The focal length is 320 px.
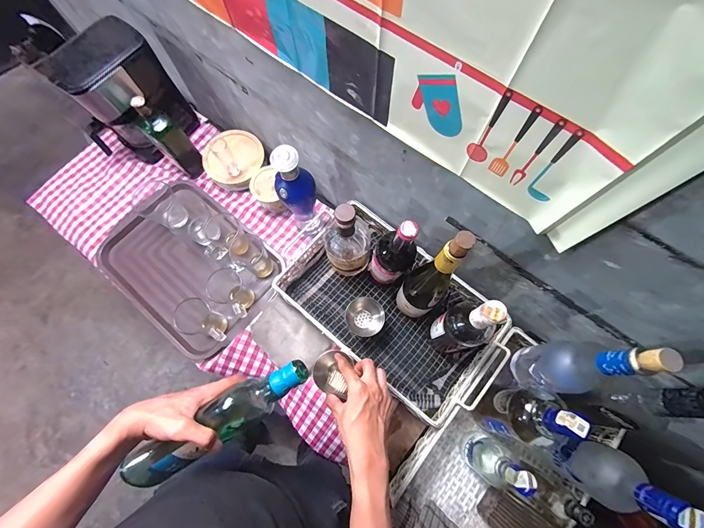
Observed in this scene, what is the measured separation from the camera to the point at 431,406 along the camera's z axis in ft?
1.987

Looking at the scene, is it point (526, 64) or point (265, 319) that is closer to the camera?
point (526, 64)

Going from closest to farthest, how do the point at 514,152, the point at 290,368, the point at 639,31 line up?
1. the point at 639,31
2. the point at 514,152
3. the point at 290,368

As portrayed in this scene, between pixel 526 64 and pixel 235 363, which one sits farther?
pixel 235 363

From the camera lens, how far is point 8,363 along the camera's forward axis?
1324 mm

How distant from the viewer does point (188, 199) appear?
82.4 cm

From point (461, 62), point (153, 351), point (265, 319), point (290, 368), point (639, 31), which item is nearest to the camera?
point (639, 31)

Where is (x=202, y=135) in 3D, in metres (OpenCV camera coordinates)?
(-0.414, -0.358, 0.881)

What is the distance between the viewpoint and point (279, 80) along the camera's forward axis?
54.6 centimetres

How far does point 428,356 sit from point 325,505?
322 millimetres

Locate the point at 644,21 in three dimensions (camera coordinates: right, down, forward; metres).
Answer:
(0.185, -0.153, 0.200)

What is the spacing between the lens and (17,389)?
4.326 feet

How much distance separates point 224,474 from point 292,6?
2.042 feet

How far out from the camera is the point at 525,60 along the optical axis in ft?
0.866

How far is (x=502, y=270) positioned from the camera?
0.539 m

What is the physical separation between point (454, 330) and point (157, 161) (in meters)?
0.856

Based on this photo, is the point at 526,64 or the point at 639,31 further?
the point at 526,64

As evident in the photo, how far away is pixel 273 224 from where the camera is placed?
2.660ft

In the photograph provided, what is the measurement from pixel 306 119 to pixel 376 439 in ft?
1.790

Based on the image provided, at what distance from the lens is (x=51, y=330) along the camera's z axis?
52.84 inches

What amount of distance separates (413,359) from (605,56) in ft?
1.826

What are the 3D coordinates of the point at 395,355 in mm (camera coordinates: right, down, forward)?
(90, 190, 660)

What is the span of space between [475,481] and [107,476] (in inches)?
22.92
